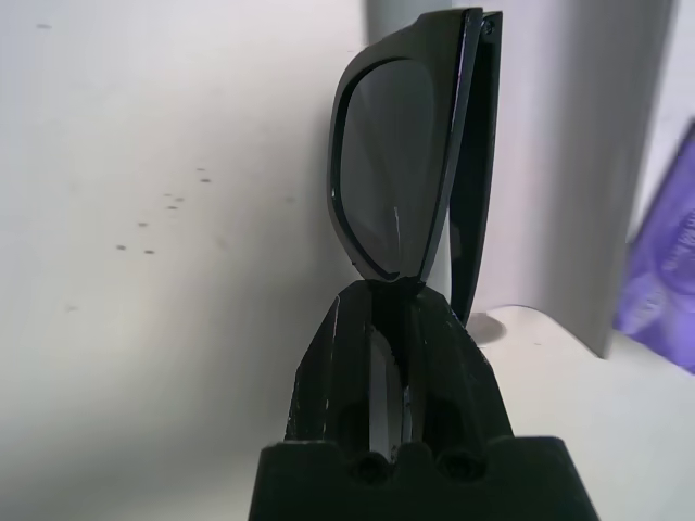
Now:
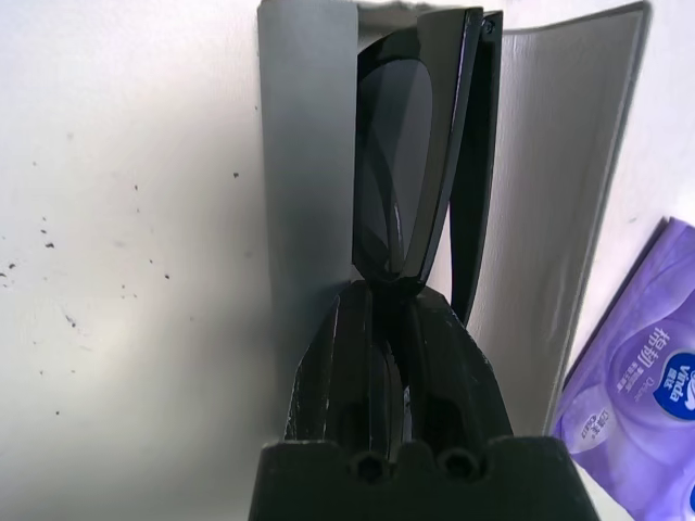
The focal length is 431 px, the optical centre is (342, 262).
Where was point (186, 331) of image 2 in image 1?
[310, 250]
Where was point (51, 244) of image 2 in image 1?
[211, 185]
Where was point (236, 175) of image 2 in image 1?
hidden
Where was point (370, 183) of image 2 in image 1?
moved
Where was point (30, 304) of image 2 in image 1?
[198, 235]
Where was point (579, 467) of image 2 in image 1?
[637, 344]
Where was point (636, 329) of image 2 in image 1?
[678, 217]
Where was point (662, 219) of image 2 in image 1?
[691, 118]
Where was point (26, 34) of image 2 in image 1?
[191, 20]
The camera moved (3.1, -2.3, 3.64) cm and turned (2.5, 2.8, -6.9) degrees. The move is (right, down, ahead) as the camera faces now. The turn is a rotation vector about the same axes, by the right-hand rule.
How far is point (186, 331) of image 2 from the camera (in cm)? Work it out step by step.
In image 1: (310, 250)
Lens distortion: small
Corrected for the turn = (310, 250) rotated by (-2.5, -2.8, 6.9) degrees = (289, 264)
Parallax in x = 289 - 186 = 103 px
Pixels from centre = 289 - 342 = -53 px
Depth = (focal length · move right - pixels from centre · move ahead) / parallax = (431 · 3.1 - (-53) · 3.64) / 103 = (1336.1 - (-192.92)) / 103 = 1529.02 / 103 = 14.8 cm
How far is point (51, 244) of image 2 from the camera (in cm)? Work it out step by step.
In image 1: (211, 185)
Lens distortion: small
Corrected for the turn = (211, 185) rotated by (-2.5, -2.8, 6.9) degrees = (198, 187)
Parallax in x = 198 - 51 = 147 px
Pixels from centre = 198 - 342 = -144 px
Depth = (focal length · move right - pixels from centre · move ahead) / parallax = (431 · 3.1 - (-144) · 3.64) / 147 = (1336.1 - (-524.16)) / 147 = 1860.26 / 147 = 12.7 cm
